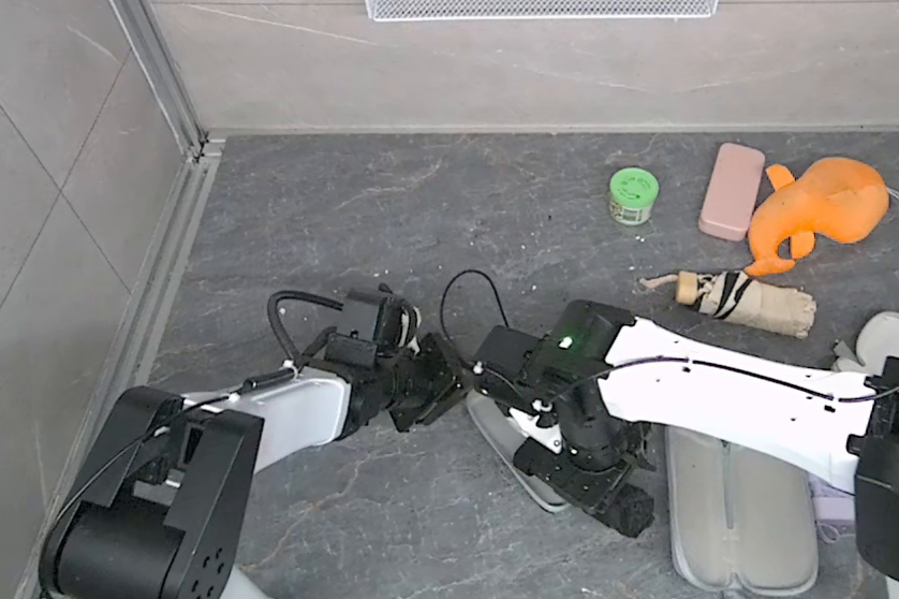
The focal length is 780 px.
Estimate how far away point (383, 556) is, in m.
0.837
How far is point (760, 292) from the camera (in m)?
0.995
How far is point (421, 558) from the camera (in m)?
0.836
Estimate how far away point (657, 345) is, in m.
0.574
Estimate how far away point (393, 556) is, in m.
0.837
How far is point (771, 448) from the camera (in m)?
0.517
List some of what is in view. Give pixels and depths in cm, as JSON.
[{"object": "green lidded jar", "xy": [634, 190], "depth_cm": 110.2}, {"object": "orange watering can", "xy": [844, 199], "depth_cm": 105.6}]
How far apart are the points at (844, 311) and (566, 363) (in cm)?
60.1
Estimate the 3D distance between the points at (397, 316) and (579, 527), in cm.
31.2
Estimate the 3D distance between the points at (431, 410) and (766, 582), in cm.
39.3
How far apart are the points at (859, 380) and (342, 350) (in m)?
0.468
